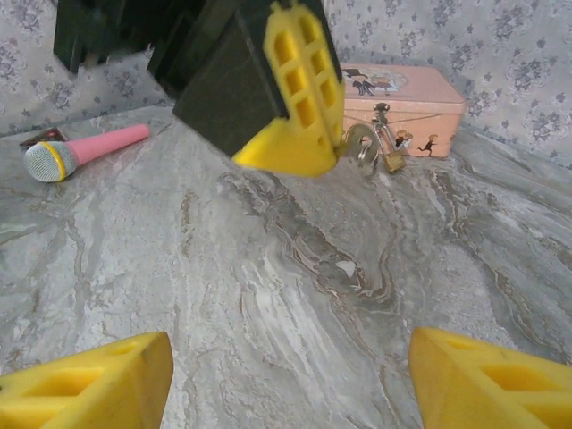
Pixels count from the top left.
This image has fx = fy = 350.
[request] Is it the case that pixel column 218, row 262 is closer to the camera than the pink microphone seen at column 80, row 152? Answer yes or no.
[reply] yes
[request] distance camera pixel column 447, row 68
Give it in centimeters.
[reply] around 62.5 cm
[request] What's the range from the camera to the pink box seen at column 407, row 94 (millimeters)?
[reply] around 498 mm
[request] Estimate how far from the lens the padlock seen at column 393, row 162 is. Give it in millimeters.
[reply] around 486 mm
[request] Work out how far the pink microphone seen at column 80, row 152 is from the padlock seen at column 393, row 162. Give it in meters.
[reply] around 0.424 m
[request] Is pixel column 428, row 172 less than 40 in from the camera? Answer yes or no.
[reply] yes
